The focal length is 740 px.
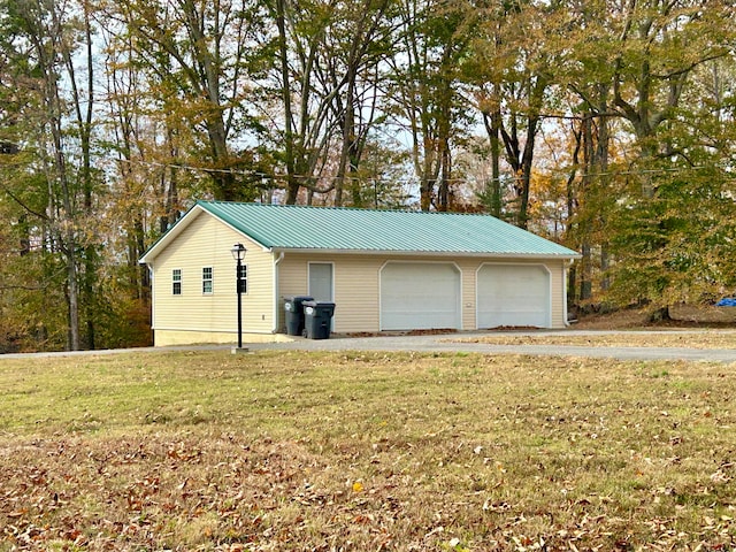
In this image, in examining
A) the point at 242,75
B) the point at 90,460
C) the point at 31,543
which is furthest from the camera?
the point at 242,75

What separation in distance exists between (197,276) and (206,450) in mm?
16488

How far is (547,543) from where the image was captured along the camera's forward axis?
3.96m

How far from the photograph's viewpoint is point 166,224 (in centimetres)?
3328

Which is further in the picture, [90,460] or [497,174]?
[497,174]

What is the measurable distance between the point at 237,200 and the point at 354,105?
762cm

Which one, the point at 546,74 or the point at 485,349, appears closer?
the point at 485,349

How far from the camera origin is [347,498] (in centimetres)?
479

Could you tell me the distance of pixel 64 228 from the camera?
26.2m

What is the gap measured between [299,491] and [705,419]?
3959 millimetres

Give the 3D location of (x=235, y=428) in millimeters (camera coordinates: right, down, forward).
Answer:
(-1252, 1436, 7008)

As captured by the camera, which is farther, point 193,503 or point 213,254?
point 213,254

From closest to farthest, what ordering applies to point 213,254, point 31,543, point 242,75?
point 31,543 < point 213,254 < point 242,75

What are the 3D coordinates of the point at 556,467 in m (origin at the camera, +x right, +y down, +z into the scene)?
(1.35, 1.37, 5.33)

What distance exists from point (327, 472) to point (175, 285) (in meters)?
19.1

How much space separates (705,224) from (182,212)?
2046cm

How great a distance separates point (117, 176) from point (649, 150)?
2130 centimetres

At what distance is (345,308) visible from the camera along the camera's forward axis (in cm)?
1961

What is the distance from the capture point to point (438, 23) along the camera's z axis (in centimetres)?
3200

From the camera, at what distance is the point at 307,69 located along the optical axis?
30703 mm

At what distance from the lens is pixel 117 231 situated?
29531 millimetres

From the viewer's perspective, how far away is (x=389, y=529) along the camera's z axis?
4.19 metres

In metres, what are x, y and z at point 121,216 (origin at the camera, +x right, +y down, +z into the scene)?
(-9.40, -2.26, 28.34)
